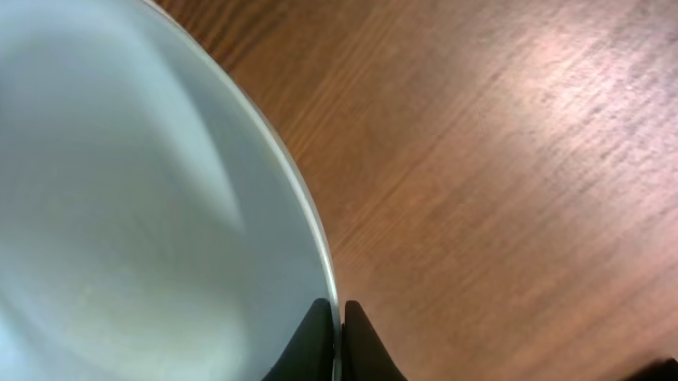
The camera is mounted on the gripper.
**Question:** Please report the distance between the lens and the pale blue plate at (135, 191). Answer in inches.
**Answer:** 4.2 in.

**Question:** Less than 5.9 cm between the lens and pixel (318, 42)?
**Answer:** No.

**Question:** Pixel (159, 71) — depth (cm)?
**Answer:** 9.9 cm.

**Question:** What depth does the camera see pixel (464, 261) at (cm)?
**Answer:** 18.8 cm.

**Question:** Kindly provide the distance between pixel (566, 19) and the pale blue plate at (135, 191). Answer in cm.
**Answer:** 16.9 cm.

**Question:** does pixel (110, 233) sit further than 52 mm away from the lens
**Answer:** Yes.

